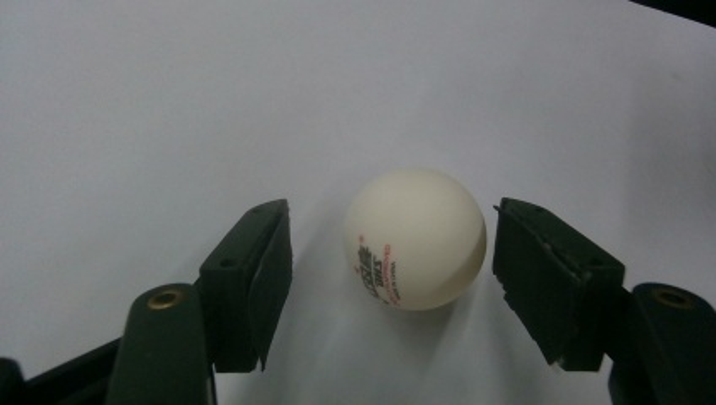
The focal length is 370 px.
Would you say the white table tennis ball is wider than 4.9cm?
No
Camera-to-white table tennis ball range, in centimetres?
Approx. 8.8cm
